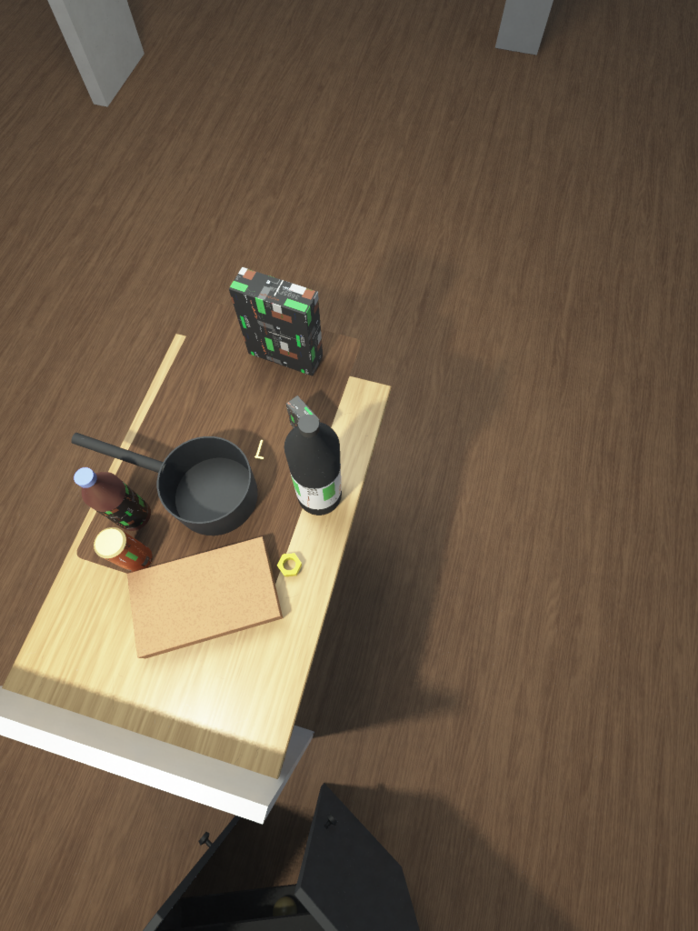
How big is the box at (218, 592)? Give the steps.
True size ≈ 25.0 cm
Edge pixels: (133, 616), (273, 578)
Size in pixels = √((273 − 133)² + (616 − 578)²) = 145 px
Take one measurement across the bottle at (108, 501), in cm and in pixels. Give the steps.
True size ≈ 6.3 cm
Edge pixels: (101, 513), (122, 481)
Size in pixels = √((122 − 101)² + (513 − 481)²) = 38 px
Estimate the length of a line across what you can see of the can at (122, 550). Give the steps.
True size ≈ 5.3 cm
Edge pixels: (116, 564), (130, 535)
Size in pixels = √((130 − 116)² + (564 − 535)²) = 32 px
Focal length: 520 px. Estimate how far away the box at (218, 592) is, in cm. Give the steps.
Distance = focal length × true size ÷ size in pixels = 520 × 25.0 ÷ 145 = 89.7 cm
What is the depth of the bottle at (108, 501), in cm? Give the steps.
Distance = focal length × true size ÷ size in pixels = 520 × 6.3 ÷ 38 = 86.2 cm
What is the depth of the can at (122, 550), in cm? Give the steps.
Distance = focal length × true size ÷ size in pixels = 520 × 5.3 ÷ 32 = 86.1 cm
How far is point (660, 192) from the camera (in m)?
2.498
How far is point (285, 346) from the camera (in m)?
1.068
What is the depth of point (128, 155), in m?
2.587
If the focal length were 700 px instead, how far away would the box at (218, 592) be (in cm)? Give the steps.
Distance = focal length × true size ÷ size in pixels = 700 × 25.0 ÷ 145 = 120.7 cm
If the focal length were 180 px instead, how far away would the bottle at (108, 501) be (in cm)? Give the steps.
Distance = focal length × true size ÷ size in pixels = 180 × 6.3 ÷ 38 = 29.8 cm
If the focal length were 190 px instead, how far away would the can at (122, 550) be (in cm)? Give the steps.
Distance = focal length × true size ÷ size in pixels = 190 × 5.3 ÷ 32 = 31.5 cm
